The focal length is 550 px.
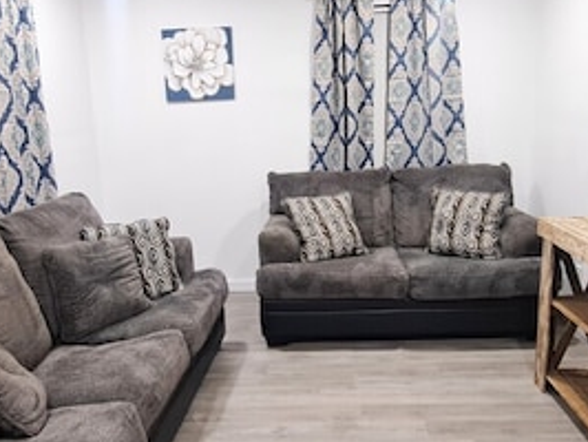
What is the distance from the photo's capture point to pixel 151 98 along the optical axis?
430cm

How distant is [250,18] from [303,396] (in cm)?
275

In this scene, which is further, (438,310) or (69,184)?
(69,184)

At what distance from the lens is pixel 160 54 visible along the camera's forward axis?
4.22 meters

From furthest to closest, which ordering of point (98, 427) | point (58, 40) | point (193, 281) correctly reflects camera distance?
1. point (58, 40)
2. point (193, 281)
3. point (98, 427)

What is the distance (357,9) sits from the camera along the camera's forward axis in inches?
155

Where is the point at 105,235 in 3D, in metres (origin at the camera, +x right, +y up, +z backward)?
(-0.97, -0.08, -2.95)

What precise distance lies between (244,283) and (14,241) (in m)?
2.20

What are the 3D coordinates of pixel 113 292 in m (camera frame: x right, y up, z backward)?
(-0.81, -0.33, -2.56)

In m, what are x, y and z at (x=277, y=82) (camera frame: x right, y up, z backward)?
(-0.11, 1.04, -4.17)

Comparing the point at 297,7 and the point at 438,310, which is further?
the point at 297,7

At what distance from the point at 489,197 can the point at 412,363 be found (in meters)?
1.20

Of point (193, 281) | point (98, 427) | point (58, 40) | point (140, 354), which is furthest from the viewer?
point (58, 40)

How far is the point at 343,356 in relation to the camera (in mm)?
3129

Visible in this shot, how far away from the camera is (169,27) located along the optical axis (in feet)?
13.7

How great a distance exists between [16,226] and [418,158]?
8.77 ft

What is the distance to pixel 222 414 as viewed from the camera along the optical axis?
2609 millimetres

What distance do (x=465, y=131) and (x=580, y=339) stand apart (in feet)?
5.50

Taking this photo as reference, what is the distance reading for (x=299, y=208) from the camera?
3.57m

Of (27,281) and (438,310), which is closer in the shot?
(27,281)

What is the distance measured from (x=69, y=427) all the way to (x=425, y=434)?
55.4 inches

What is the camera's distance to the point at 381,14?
13.0ft

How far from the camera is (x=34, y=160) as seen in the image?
335cm
